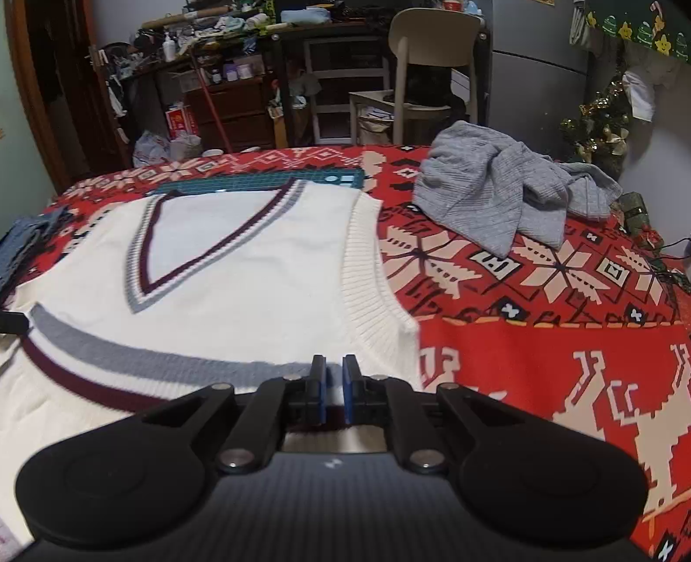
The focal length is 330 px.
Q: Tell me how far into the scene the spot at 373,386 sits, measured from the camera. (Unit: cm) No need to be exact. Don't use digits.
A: Ten centimetres.
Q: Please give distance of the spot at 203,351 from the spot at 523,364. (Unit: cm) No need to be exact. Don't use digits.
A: Twenty centimetres.
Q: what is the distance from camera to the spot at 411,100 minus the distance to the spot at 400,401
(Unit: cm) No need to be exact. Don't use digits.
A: Eighty centimetres.
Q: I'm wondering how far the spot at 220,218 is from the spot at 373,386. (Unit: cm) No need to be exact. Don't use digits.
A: Twenty-six centimetres.
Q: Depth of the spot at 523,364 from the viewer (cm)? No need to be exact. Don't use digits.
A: Seventeen centimetres.
